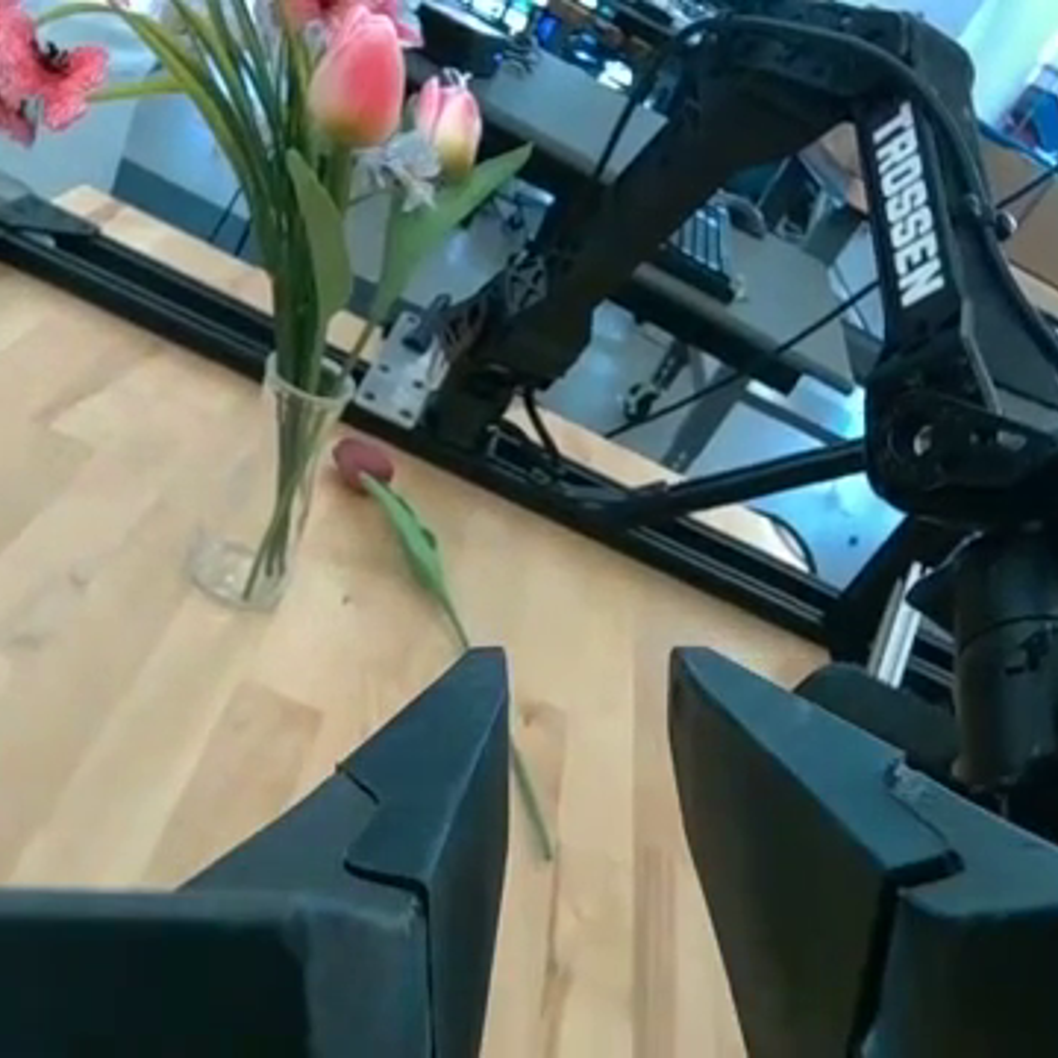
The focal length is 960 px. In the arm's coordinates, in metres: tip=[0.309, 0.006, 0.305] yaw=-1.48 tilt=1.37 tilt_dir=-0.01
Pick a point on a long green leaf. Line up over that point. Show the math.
Long green leaf: pixel (324, 224)
Where the gripper would land: below the picture
Gap right in the picture ≈ -0.062 m
Gap up in the picture ≈ 0.301 m
Picture right, in the arm's axes = (cos(yaw), sin(yaw)) = (cos(-1.48), sin(-1.48)) = (0.091, -0.996)
Picture up, in the arm's axes = (-sin(yaw), cos(yaw)) = (0.996, 0.091)
Move = gap right × picture right + gap up × picture up = -0.062 × (0.091, -0.996) + 0.301 × (0.996, 0.091) = (0.294, 0.089) m
New position = tip + move = (0.309, 0.006) + (0.294, 0.089) = (0.603, 0.095) m
Length of the move = √(0.294² + 0.089²) = 0.307 m
Lined up before the move (within 0.02 m)? 0.307 ≥ 0.02, so no
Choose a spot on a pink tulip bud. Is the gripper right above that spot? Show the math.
Pink tulip bud: pixel (357, 89)
Where the gripper would land: below the picture
Gap right in the picture ≈ -0.066 m
Gap up in the picture ≈ 0.269 m
Picture right, in the arm's axes = (cos(yaw), sin(yaw)) = (cos(-1.48), sin(-1.48)) = (0.091, -0.996)
Picture up, in the arm's axes = (-sin(yaw), cos(yaw)) = (0.996, 0.091)
Move = gap right × picture right + gap up × picture up = -0.066 × (0.091, -0.996) + 0.269 × (0.996, 0.091) = (0.262, 0.090) m
New position = tip + move = (0.309, 0.006) + (0.262, 0.090) = (0.571, 0.096) m
Length of the move = √(0.262² + 0.090²) = 0.277 m
Lined up (within 0.02 m)? 0.277 ≥ 0.02, so no
